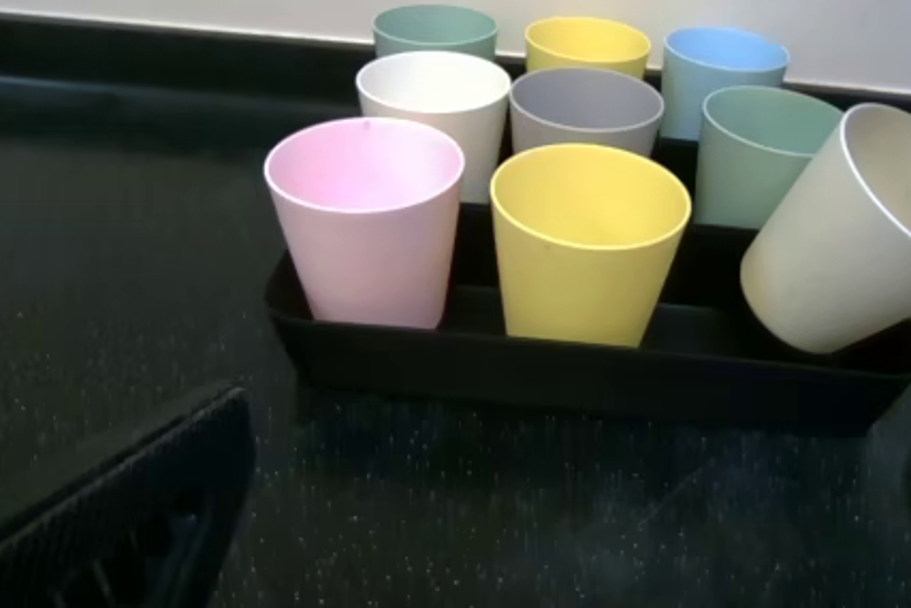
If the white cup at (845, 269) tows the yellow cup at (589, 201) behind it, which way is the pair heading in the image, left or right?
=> right
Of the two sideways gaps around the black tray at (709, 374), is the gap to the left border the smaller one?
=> no
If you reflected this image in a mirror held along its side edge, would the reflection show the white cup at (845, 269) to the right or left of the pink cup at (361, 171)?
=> left
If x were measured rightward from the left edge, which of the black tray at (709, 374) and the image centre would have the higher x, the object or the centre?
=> the object
